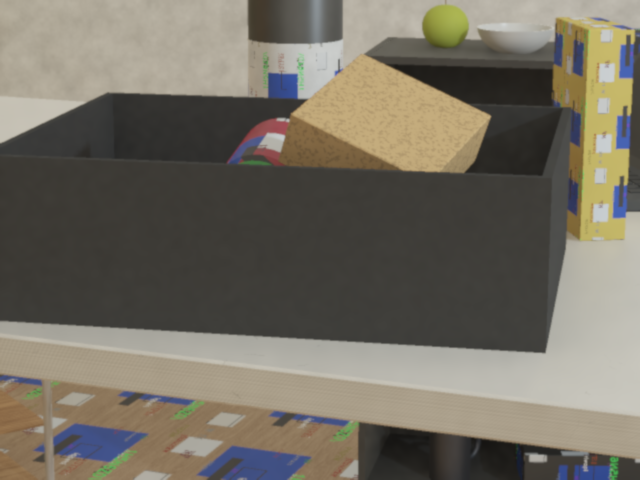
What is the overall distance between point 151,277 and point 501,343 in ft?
0.808

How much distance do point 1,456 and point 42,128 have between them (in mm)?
2182

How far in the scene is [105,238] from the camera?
1157 millimetres

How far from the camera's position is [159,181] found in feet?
3.740

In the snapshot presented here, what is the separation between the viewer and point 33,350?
1.149m

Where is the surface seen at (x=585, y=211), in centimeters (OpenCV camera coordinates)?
(22.7, -2.4, 142.0)

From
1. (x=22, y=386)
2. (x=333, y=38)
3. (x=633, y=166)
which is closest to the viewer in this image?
(x=333, y=38)

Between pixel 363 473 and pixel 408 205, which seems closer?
pixel 408 205

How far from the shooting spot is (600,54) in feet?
4.559

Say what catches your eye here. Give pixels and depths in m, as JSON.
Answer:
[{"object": "box", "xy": [595, 121], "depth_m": 1.403}]

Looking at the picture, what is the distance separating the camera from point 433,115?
1.194 meters

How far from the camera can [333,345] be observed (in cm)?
113.3

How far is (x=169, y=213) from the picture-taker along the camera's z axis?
3.754ft

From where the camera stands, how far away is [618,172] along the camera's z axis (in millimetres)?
1417

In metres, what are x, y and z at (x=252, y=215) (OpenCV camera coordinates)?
(-0.046, -0.017, 1.133)

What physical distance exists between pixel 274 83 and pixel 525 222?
46.6 centimetres

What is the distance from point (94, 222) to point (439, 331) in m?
0.251

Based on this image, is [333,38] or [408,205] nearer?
[408,205]
